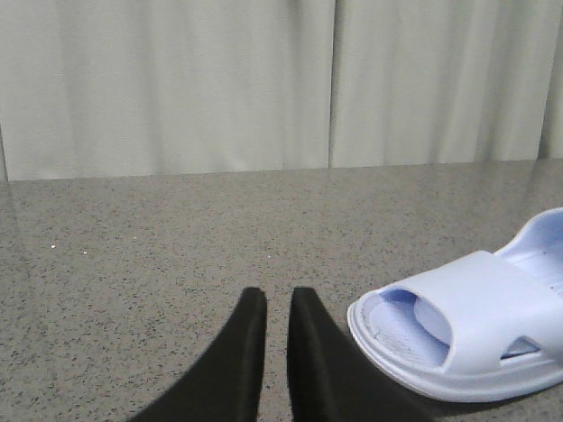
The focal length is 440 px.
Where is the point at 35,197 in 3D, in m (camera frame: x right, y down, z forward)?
(-0.285, -0.015, 0.519)

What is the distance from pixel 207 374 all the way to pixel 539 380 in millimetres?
269

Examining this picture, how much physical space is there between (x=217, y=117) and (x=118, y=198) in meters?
0.18

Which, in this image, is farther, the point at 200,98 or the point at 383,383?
the point at 200,98

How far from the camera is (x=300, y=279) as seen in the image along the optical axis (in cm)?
38.6

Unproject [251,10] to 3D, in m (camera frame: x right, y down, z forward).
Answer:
(-0.038, -0.254, 0.557)

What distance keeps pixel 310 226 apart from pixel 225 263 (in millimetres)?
118

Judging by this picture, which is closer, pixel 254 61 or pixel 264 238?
pixel 264 238

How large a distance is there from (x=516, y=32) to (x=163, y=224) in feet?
2.01

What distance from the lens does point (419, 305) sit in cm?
31.4

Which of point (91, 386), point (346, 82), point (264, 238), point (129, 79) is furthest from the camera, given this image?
point (346, 82)

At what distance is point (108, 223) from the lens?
1.537ft

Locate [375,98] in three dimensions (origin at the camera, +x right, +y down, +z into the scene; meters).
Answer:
(0.139, -0.166, 0.652)

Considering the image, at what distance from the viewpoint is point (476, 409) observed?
26.7 centimetres

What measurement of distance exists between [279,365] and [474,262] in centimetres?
15.2

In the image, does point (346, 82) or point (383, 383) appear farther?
point (346, 82)

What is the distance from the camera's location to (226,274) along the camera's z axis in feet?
1.28

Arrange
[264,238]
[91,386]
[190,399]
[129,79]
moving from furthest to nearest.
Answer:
[129,79] → [264,238] → [91,386] → [190,399]

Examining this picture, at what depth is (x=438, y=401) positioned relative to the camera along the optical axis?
10.69 inches

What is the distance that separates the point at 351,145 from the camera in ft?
2.20

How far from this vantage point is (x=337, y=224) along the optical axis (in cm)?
49.3

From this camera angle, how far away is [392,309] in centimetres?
30.9

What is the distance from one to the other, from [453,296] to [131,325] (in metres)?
0.22
